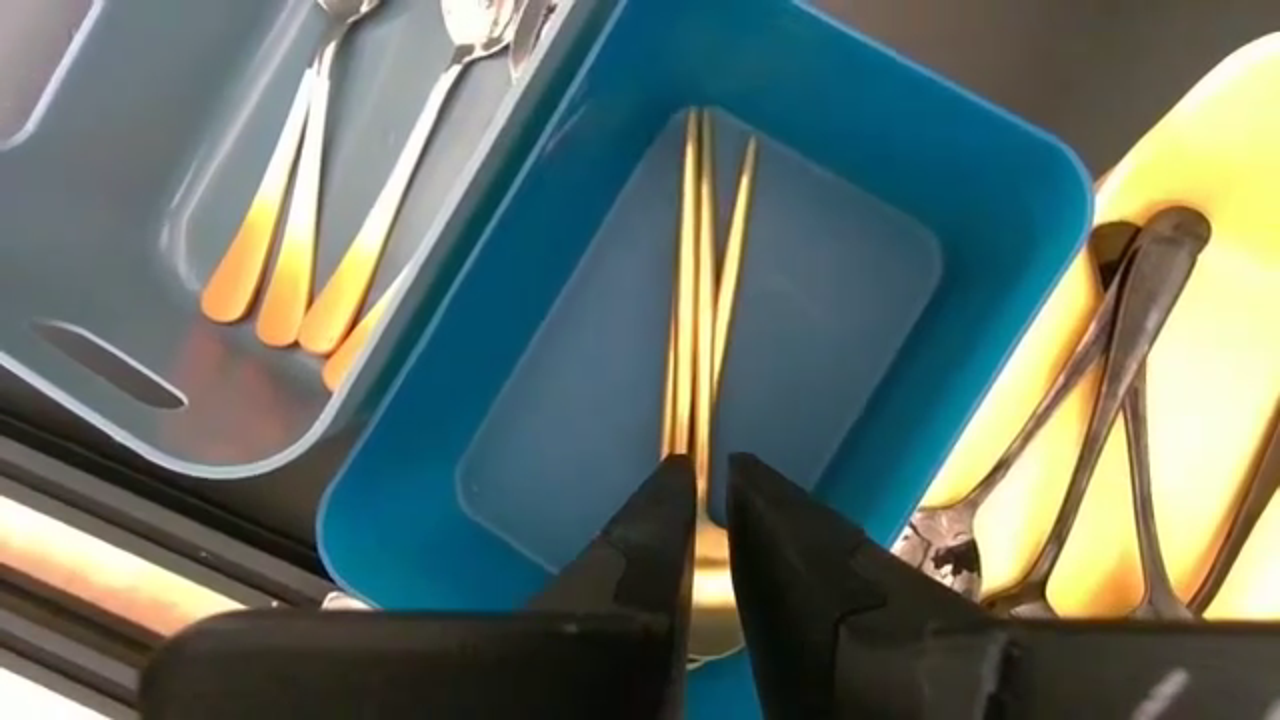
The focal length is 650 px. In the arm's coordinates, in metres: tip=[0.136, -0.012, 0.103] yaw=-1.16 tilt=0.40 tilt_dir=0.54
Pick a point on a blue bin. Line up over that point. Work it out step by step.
Blue bin: pixel (923, 213)
Going straight down, the gripper lands at: (695, 439)
Error right in the image: about 0.075 m
Error up in the image: about 0.075 m
Image right, in the arm's axes = (cos(yaw), sin(yaw)) = (cos(-1.16), sin(-1.16)) = (0.399, -0.917)
Image up, in the arm's axes = (-sin(yaw), cos(yaw)) = (0.917, 0.399)
Move = error right * image right + error up * image up = 0.075 * (0.399, -0.917) + 0.075 * (0.917, 0.399) = (0.099, -0.039) m
Target = tip + move = (0.136, -0.012) + (0.099, -0.039) = (0.235, -0.051) m
Length of the move = sqrt(0.099^2 + (-0.039)^2) = 0.106 m
Lined up before moving (within 0.02 m)? 0.106 >= 0.02, so no
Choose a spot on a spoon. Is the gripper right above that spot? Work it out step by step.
Spoon: pixel (473, 37)
Going straight down, the gripper lands at: (695, 439)
Error right in the image: about -0.075 m
Error up in the image: about 0.138 m
Image right, in the arm's axes = (cos(yaw), sin(yaw)) = (cos(-1.16), sin(-1.16)) = (0.399, -0.917)
Image up, in the arm's axes = (-sin(yaw), cos(yaw)) = (0.917, 0.399)
Move = error right * image right + error up * image up = -0.075 * (0.399, -0.917) + 0.138 * (0.917, 0.399) = (0.097, 0.124) m
Target = tip + move = (0.136, -0.012) + (0.097, 0.124) = (0.233, 0.112) m
Length of the move = sqrt(0.097^2 + 0.124^2) = 0.157 m
Lined up (within 0.02 m)? 0.157 >= 0.02, so no
